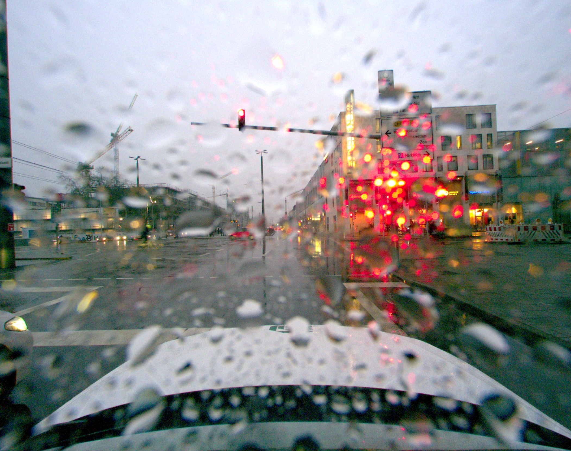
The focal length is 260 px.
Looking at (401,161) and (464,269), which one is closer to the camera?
(464,269)

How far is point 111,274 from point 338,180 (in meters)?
43.7

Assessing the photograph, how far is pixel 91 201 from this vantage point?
7865 centimetres

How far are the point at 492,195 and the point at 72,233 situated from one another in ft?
278

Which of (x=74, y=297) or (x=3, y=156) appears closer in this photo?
(x=74, y=297)

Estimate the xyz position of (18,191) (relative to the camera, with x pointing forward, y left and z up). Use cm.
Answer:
(1046, 1055, 131)

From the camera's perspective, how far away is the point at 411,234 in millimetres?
27147

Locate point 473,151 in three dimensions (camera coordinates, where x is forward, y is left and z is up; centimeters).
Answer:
(965, -695, 268)

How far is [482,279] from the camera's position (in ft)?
21.2

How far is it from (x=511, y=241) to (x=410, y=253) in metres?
7.56

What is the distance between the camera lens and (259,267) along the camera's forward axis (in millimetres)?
9746

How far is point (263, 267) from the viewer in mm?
9632

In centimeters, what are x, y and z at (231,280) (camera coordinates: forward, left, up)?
(749, 152, -153)

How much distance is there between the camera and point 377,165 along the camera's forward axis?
10.8 meters

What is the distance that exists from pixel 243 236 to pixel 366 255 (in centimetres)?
2246

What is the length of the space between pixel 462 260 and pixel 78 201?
91.3 m

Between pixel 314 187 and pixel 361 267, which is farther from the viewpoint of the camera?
pixel 314 187

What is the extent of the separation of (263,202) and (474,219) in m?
40.3

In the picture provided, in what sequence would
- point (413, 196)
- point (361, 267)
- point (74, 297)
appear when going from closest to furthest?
point (74, 297)
point (361, 267)
point (413, 196)

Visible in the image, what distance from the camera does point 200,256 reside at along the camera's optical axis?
13964 mm

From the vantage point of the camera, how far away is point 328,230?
56456mm

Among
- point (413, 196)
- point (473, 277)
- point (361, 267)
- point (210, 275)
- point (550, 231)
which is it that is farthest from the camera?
point (413, 196)

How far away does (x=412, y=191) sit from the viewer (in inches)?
1885
